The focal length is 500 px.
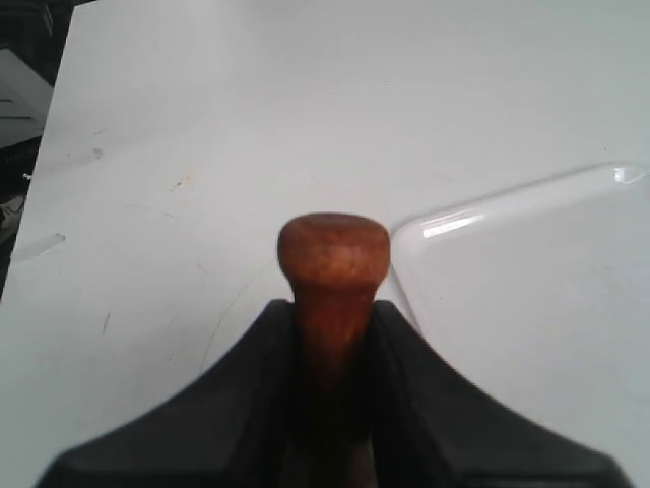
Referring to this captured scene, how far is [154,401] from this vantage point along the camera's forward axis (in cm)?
29.5

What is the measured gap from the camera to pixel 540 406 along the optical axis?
25.4cm

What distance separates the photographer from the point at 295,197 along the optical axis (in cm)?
40.0

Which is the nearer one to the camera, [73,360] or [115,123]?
[73,360]

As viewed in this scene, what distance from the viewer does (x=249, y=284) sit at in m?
0.34

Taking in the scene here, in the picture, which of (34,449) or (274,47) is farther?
(274,47)

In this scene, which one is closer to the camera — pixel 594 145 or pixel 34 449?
pixel 34 449

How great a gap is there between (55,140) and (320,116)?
0.937ft

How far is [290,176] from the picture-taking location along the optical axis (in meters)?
0.42

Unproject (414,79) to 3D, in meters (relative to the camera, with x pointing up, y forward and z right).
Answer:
(0.141, 0.492, 0.089)

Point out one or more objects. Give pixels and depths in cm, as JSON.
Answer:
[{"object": "knob", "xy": [334, 251], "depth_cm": 10.2}, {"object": "tray", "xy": [538, 295], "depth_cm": 29.8}]

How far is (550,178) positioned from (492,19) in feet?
0.87

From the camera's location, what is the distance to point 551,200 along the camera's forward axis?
1.139 feet

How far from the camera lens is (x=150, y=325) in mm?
336

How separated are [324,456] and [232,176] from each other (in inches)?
13.92

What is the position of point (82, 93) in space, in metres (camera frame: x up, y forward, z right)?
(0.156, 0.601, -0.287)

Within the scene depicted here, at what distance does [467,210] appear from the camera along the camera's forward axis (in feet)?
1.15

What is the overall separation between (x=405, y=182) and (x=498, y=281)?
11.2 centimetres
